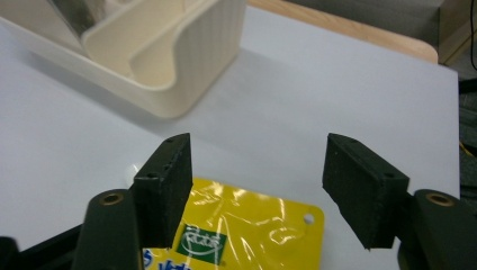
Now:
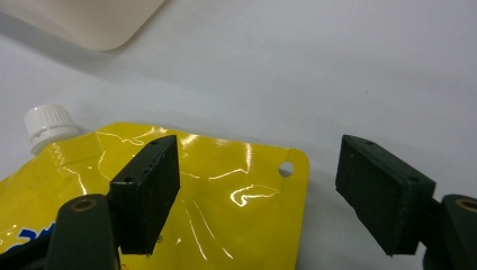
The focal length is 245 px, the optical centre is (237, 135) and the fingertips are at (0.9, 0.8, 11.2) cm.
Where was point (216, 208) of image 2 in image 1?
[263, 245]
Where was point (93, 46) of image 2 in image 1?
[163, 114]
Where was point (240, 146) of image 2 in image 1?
[275, 200]
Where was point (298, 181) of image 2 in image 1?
[317, 228]
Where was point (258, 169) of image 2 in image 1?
[289, 217]
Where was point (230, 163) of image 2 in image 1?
[269, 212]
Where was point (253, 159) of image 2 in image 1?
[285, 210]
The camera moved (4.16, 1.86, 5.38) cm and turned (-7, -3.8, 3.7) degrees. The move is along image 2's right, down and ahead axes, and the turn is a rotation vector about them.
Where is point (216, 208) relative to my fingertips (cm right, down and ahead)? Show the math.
In image 1: (263, 245)
Lens distortion: small
Without the rotation = (263, 245) rotated by (7, 3.8, -3.7) degrees = (284, 209)
Shift in x = 284 − 216 = 68 px
Pixels from centre = 284 − 237 = 47 px
Depth = (focal length × move right − pixels from centre × move ahead) / shift = (245 × 4.16 − 47 × 5.38) / 68 = (1019.2 − 252.86) / 68 = 766.34 / 68 = 11.3 cm
Right of the camera = (x − centre x) × depth / focal length = (216 − 237) × 11.3 / 245 = -1.0 cm
Down from the camera = (y − centre y) × depth / focal length = (208 − 135) × 11.3 / 245 = 3.4 cm
Offset = (right, down, depth) − fingertips = (-1.0, 3.4, 11.3) − (0.9, 0.8, 11.2) = (-1.9, 2.6, 0.1) cm
Would closing now pinch that exact spot? no
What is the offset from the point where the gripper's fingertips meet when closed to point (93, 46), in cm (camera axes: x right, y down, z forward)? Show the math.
In image 1: (163, 114)
Lens distortion: small
Without the rotation = (163, 114) rotated by (7, 3.8, -3.7) degrees = (177, 88)
Shift in x = 177 − 93 = 84 px
Pixels from centre = 177 − 237 = -60 px
Depth = (focal length × move right − pixels from centre × move ahead) / shift = (245 × 4.16 − (-60) × 5.38) / 84 = (1019.2 − (-322.8)) / 84 = 1342 / 84 = 16.0 cm
Right of the camera = (x − centre x) × depth / focal length = (93 − 237) × 16.0 / 245 = -9.4 cm
Down from the camera = (y − centre y) × depth / focal length = (46 − 135) × 16.0 / 245 = -5.8 cm
Offset = (right, down, depth) − fingertips = (-9.4, -5.8, 16.0) − (0.9, 0.8, 11.2) = (-10.3, -6.6, 4.8) cm
Would closing now pinch that exact spot? no
